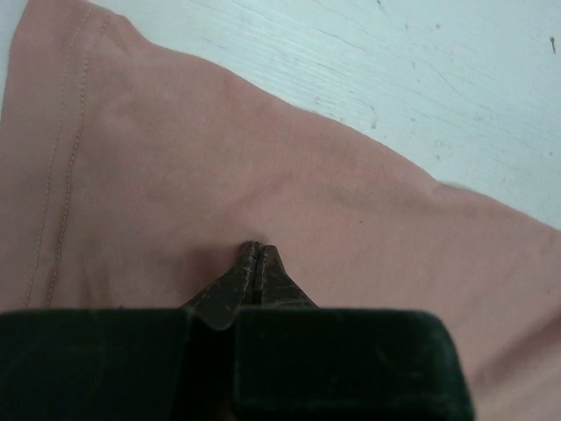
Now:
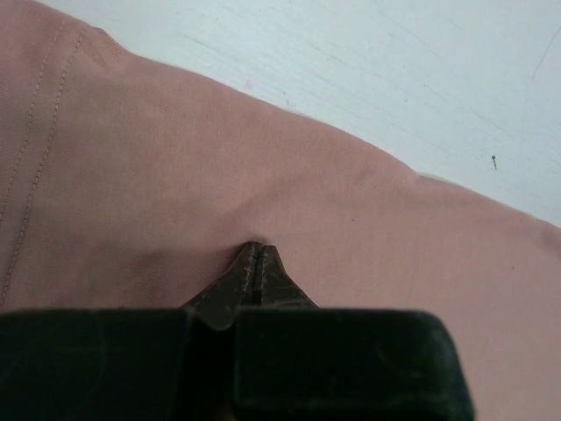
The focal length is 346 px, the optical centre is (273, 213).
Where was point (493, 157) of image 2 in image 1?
[551, 37]
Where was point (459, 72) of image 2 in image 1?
out of view
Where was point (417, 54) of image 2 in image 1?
out of view
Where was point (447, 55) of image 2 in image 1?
out of view
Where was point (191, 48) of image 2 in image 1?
out of view
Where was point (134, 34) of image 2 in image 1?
out of view
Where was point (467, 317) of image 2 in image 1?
[517, 209]
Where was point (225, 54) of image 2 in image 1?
out of view
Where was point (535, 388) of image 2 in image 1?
out of view
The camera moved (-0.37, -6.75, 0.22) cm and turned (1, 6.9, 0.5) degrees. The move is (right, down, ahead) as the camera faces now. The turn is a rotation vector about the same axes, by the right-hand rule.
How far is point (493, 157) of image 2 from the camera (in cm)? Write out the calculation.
In image 1: (551, 37)
Lens distortion: small
Corrected for the turn = (551, 37) rotated by (-1, -6.9, -0.5) degrees = (485, 56)
Disparity in y = 56 - 157 = -101 px
Pixels from centre = 56 - 213 = -157 px
Depth = (focal length · move down - pixels from centre · move ahead) / disparity = (346 · (-6.75) - (-157) · 0.22) / (-101) = (-2335.5 - (-34.54)) / (-101) = -2300.96 / (-101) = 22.8 cm
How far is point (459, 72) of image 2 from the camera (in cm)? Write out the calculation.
In image 1: out of view, so can't triangulate
Depth ≈ 20.8 cm
